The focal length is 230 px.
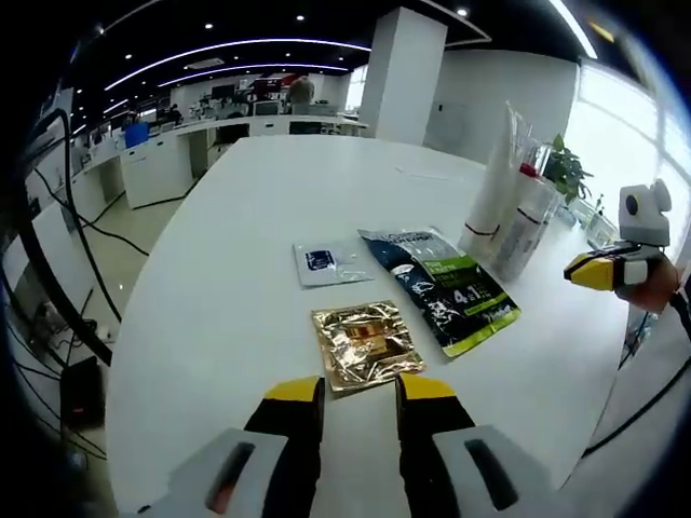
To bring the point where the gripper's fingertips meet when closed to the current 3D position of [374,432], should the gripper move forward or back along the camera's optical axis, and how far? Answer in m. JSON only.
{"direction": "back", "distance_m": 0.025}

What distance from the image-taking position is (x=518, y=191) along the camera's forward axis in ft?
0.636

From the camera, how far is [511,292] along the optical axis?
0.207m

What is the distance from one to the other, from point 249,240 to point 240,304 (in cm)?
8.5

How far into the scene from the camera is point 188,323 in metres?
0.127

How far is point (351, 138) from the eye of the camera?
849mm

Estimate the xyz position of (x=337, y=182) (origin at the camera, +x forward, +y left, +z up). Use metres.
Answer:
(0.361, 0.031, 0.151)

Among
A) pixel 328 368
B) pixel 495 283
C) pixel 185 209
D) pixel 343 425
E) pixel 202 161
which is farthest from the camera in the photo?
pixel 202 161

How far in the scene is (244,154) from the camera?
1.592ft

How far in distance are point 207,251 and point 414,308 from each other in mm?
194

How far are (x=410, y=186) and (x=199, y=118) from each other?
479.8cm

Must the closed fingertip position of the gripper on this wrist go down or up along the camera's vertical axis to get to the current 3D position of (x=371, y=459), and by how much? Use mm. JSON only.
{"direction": "down", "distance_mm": 44}

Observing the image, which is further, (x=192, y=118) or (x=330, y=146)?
(x=192, y=118)

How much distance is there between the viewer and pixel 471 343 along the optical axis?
150 mm

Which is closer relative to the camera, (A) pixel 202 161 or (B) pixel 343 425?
(B) pixel 343 425

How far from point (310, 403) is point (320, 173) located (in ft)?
1.304

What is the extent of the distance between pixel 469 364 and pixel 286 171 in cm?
41.6

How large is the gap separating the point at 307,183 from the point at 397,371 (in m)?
0.311

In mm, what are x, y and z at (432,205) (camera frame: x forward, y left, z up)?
(348, -126, 111)

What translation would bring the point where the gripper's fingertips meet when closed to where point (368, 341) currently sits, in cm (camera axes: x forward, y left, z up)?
(1.9, -1.1, 0.6)

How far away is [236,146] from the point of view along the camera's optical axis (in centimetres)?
57.8

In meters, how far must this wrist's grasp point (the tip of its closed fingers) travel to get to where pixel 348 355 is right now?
0.009

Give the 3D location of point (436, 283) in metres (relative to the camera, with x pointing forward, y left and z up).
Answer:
(0.193, -0.072, -0.009)

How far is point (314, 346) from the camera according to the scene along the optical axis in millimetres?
136

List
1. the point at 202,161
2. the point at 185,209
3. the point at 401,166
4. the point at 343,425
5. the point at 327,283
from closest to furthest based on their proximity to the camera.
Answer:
the point at 343,425
the point at 327,283
the point at 185,209
the point at 401,166
the point at 202,161

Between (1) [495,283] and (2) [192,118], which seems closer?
(1) [495,283]

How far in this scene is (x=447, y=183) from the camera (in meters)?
0.490
